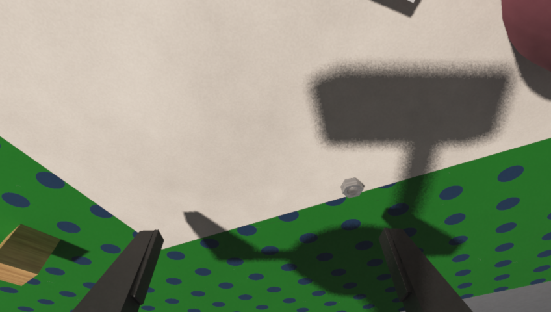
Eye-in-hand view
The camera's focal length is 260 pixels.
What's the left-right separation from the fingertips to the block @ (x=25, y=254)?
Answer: Left by 5.6 in.
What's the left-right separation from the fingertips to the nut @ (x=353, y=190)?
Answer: Right by 1.7 in.
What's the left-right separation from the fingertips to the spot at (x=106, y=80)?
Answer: Left by 2.4 in.
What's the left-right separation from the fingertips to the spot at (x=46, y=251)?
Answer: Left by 5.4 in.
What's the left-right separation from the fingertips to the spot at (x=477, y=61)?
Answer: Right by 3.1 in.
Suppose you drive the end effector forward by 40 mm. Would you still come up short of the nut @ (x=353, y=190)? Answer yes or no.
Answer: No.
